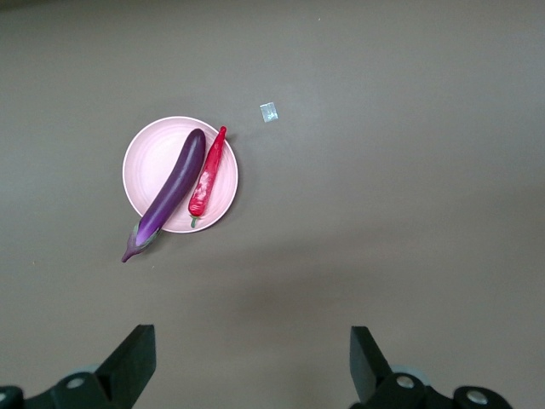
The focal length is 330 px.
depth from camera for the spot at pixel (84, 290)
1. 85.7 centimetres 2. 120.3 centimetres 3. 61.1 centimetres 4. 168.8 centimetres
3. 61.1 centimetres
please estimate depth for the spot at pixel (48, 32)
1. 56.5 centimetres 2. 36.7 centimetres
1. 56.5 centimetres
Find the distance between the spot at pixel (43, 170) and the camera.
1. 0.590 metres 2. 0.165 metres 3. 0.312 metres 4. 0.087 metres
1. 0.590 metres
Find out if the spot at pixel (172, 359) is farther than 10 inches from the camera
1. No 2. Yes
2. Yes
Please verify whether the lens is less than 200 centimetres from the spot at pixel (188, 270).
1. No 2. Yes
2. Yes
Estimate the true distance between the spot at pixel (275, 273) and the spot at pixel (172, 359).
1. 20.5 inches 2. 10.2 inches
2. 10.2 inches
